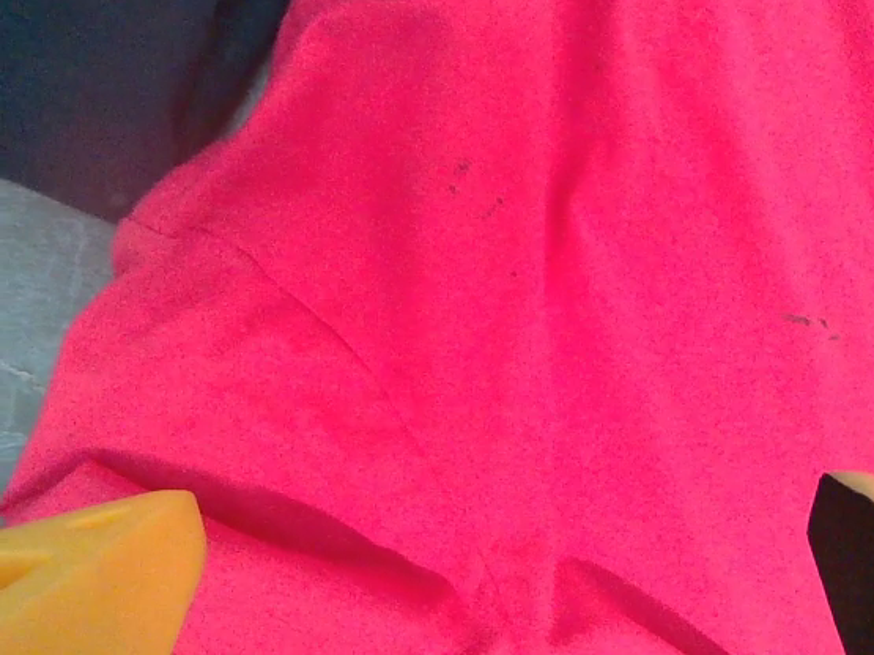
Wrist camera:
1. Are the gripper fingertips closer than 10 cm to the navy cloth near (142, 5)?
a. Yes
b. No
b
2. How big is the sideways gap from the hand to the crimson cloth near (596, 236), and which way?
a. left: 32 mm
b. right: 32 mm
b
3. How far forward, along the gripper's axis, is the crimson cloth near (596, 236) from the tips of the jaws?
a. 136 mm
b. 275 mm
a
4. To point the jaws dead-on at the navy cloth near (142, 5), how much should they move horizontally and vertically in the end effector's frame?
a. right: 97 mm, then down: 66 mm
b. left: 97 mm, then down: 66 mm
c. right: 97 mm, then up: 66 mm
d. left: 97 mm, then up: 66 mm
d
